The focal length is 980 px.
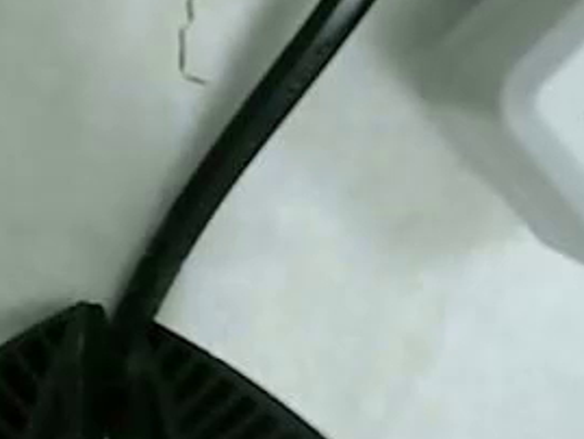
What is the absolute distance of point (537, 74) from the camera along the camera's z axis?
3.48 inches

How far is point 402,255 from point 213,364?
0.03 meters

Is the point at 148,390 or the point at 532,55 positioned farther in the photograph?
the point at 148,390

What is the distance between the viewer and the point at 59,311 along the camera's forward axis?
0.12m

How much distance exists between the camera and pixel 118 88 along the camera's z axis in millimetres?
110

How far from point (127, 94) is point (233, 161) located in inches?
0.57

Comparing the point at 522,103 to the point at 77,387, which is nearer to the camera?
the point at 522,103

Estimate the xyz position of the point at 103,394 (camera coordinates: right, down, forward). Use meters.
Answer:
(-0.023, 0.022, 0.120)

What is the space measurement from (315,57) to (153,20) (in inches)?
0.73

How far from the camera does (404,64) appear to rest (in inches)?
4.50

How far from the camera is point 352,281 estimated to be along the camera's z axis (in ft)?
0.41

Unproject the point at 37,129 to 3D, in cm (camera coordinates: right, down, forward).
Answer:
(-2.9, -1.0, 11.0)

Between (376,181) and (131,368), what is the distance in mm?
37

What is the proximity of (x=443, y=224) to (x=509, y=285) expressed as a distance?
0.041 feet

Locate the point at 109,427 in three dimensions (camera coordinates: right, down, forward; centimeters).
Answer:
(-2.3, 2.6, 12.2)

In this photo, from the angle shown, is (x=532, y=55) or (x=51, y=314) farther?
(x=51, y=314)

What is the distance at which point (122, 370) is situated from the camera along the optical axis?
0.386ft

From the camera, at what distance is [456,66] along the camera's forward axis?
100 millimetres

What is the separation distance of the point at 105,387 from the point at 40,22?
1.79 inches

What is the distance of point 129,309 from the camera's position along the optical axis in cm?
11.8

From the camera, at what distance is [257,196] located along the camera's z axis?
0.12 metres
